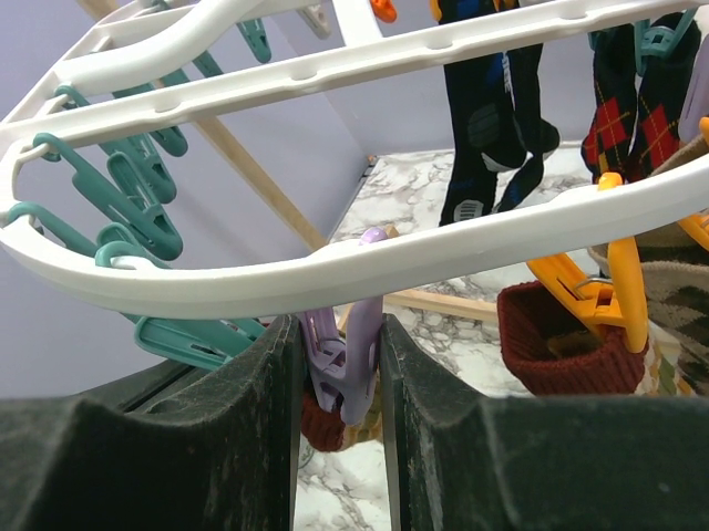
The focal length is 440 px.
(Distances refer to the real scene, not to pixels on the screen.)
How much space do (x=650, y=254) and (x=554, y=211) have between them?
12.3 cm

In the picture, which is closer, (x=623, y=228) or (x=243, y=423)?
(x=243, y=423)

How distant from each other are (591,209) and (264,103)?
0.485ft

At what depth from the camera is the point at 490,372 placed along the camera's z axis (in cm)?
54.8

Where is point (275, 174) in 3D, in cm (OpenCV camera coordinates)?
(-15.5, -17.8, 81.6)

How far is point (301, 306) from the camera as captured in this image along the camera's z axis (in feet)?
0.351

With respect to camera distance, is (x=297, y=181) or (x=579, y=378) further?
(x=297, y=181)

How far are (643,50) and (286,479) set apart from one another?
1.051ft

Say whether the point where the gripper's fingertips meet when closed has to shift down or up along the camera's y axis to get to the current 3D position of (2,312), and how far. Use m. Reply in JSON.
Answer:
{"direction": "down", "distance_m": 0.035}

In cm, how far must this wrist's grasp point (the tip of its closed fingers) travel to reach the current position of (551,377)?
9.4

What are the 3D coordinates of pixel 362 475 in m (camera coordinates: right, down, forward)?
(0.006, 0.265, 0.555)

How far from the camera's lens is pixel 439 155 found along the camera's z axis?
0.851m

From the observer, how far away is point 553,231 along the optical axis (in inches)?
4.58

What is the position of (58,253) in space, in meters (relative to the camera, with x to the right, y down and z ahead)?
(-0.081, -0.004, 0.117)

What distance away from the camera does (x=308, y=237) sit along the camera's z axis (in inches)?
24.31

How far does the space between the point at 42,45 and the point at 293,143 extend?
40.7 centimetres

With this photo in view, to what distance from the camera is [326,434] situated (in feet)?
0.515

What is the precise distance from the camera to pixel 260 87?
193 mm

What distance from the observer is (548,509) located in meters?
0.028

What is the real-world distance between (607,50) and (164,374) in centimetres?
33.4

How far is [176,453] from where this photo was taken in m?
0.046

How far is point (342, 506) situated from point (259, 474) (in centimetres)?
53.7

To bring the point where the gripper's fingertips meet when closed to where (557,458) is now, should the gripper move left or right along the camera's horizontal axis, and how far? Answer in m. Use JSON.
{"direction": "right", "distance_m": 0.020}

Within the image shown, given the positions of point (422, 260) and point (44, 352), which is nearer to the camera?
point (422, 260)

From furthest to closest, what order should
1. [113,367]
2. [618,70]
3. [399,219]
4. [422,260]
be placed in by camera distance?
[399,219] > [113,367] > [618,70] > [422,260]

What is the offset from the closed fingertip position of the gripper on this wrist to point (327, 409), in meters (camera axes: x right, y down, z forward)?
(-0.005, 0.030, 0.002)

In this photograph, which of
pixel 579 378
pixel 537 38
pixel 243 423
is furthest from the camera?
pixel 537 38
